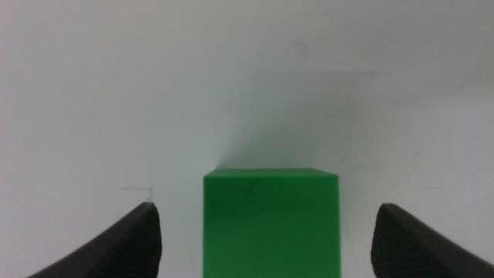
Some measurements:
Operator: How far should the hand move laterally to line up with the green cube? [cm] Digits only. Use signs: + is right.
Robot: 0.3
